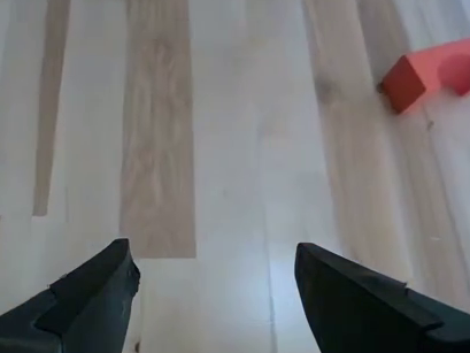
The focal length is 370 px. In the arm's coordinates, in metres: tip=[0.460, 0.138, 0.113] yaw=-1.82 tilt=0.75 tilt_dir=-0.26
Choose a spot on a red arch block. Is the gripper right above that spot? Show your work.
Red arch block: pixel (459, 64)
Where the gripper would land: (201, 299)
Gap right in the image ≈ 0.175 m
Gap up in the image ≈ 0.150 m
Image right, in the arm's axes = (cos(yaw), sin(yaw)) = (cos(-1.82), sin(-1.82)) = (-0.247, -0.969)
Image up, in the arm's axes = (-sin(yaw), cos(yaw)) = (0.969, -0.247)
Move = gap right × image right + gap up × image up = 0.175 × (-0.247, -0.969) + 0.150 × (0.969, -0.247) = (0.102, -0.207) m
Target = tip + move = (0.460, 0.138) + (0.102, -0.207) = (0.562, -0.069) m
Length of the move = √(0.102² + (-0.207)²) = 0.231 m
Lined up (within 0.02 m)? 0.231 ≥ 0.02, so no
